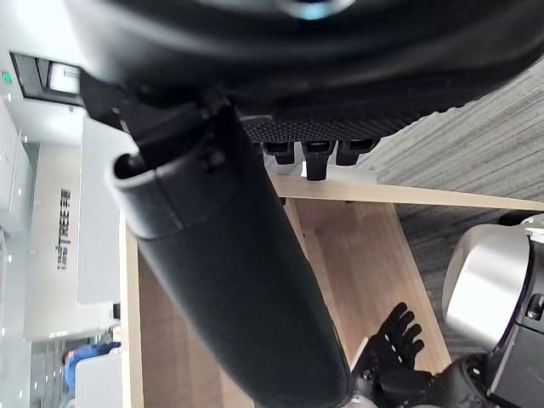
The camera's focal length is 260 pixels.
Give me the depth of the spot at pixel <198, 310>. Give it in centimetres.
I'd estimate 6.5 cm.

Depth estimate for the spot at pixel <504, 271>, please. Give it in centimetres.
The spot at pixel <504, 271> sits about 16.4 cm away.

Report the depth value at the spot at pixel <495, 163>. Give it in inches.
The spot at pixel <495, 163> sits about 27.5 in away.

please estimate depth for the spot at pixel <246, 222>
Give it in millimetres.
I'd say 62 mm.

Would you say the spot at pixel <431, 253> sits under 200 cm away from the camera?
yes

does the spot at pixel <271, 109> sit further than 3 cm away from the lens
yes

